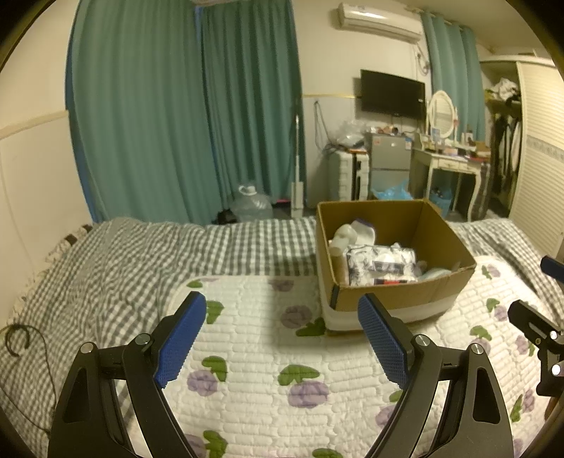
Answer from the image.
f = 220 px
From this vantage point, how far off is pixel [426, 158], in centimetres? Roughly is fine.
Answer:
Around 158 cm
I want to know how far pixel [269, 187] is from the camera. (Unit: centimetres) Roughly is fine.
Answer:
Around 221 cm
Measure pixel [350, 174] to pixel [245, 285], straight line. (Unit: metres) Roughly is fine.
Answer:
Around 1.55 m
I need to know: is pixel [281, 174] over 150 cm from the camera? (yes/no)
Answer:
Yes
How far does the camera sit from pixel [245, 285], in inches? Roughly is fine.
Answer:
Around 14 in
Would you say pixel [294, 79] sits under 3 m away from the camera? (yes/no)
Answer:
Yes
